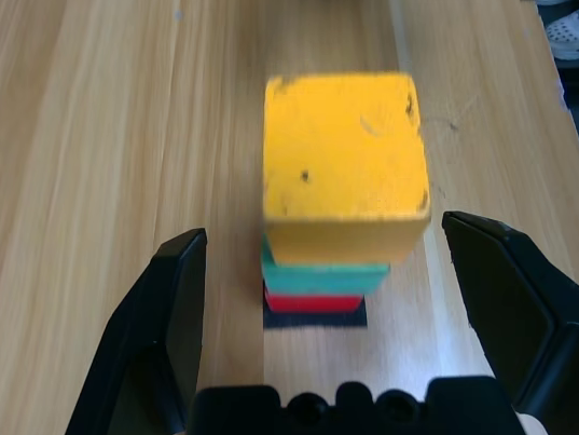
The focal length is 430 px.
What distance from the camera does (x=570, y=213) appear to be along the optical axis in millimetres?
219

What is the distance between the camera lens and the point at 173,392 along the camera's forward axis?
0.267 ft

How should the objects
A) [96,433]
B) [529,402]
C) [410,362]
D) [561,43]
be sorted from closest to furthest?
1. [96,433]
2. [529,402]
3. [410,362]
4. [561,43]

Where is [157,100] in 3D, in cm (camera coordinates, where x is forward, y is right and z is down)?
(25.0, -7.8, -6.9)

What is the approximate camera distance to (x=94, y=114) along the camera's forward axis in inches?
9.72

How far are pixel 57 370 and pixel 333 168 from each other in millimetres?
173

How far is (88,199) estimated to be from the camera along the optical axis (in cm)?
22.7

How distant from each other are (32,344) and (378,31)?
260 mm

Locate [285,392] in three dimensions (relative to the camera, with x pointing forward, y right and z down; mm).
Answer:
(191, -2, 79)

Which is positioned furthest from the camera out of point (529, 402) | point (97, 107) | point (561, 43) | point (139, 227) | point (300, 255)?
point (561, 43)

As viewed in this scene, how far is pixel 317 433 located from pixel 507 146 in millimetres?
221

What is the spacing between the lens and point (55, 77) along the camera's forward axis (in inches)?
10.13

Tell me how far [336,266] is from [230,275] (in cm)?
9.4

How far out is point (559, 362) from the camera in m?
0.08

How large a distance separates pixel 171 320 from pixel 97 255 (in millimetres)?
153

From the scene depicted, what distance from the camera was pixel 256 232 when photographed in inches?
8.63

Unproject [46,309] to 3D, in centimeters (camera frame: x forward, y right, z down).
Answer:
(20.6, -12.0, 4.6)

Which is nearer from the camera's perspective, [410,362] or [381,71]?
[410,362]

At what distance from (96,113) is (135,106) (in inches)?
0.92

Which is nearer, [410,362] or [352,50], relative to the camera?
[410,362]

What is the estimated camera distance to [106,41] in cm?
26.7

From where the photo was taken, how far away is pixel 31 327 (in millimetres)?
203

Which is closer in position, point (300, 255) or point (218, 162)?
point (300, 255)
